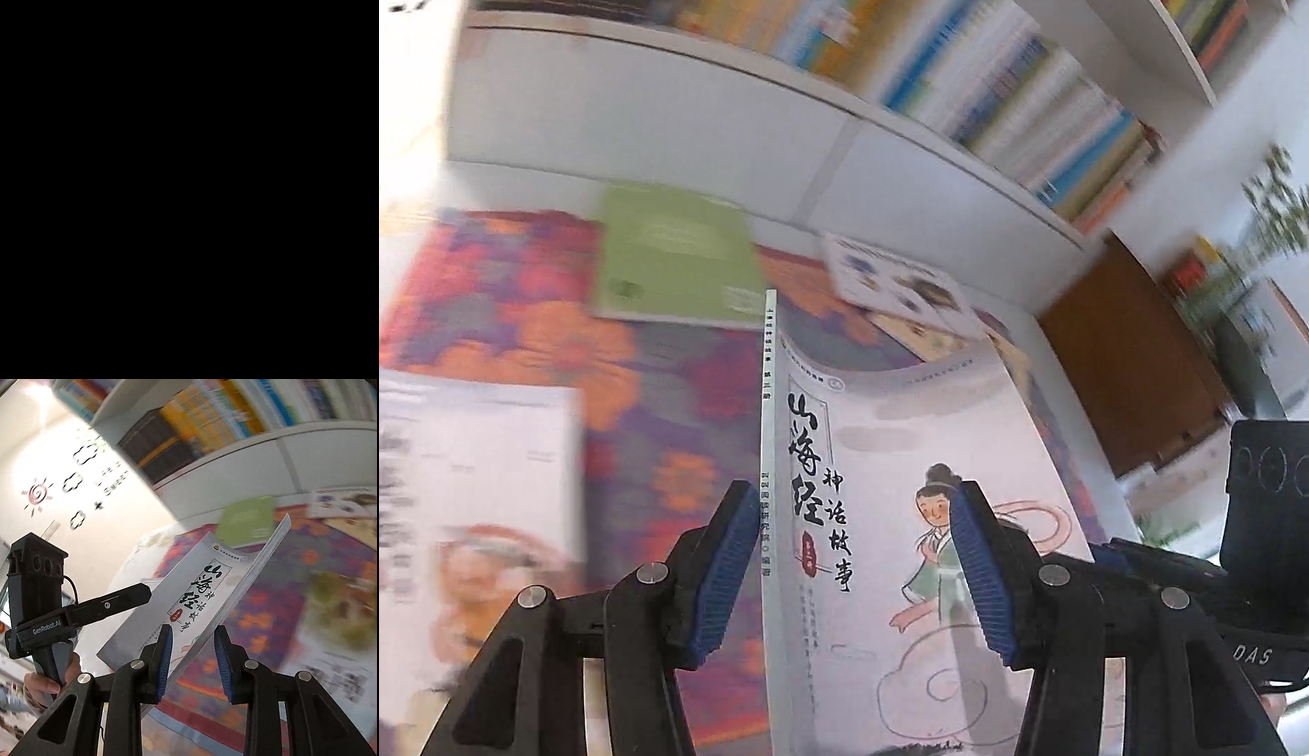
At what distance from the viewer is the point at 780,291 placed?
1.397 feet

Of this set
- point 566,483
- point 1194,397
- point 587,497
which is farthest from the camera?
point 1194,397

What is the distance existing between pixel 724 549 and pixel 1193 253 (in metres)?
1.070

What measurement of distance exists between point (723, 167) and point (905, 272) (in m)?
0.282

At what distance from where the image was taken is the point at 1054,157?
1.822ft

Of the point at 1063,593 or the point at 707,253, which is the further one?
the point at 707,253

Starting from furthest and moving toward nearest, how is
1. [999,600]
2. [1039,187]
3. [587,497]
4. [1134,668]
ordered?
[1039,187] → [587,497] → [999,600] → [1134,668]

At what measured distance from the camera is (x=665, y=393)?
29.1cm

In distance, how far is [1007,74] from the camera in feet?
1.472

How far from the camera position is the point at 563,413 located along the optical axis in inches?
8.10

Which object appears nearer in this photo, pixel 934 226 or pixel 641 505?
pixel 641 505

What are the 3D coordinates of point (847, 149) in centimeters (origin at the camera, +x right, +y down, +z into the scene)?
(0.4, -27.3, 46.5)

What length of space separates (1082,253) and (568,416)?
801 mm

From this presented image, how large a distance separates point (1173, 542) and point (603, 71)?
223.5 cm

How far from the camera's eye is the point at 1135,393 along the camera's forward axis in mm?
586

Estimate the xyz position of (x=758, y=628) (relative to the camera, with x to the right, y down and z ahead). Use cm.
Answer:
(-5.2, 15.1, 22.5)

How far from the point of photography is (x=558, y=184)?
0.367m

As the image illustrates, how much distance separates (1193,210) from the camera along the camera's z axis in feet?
2.055

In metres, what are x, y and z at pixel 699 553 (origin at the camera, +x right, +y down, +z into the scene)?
(-0.031, 0.037, 0.082)

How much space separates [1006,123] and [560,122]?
57.3cm

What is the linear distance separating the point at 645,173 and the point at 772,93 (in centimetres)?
17.3

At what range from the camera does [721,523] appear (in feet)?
0.305
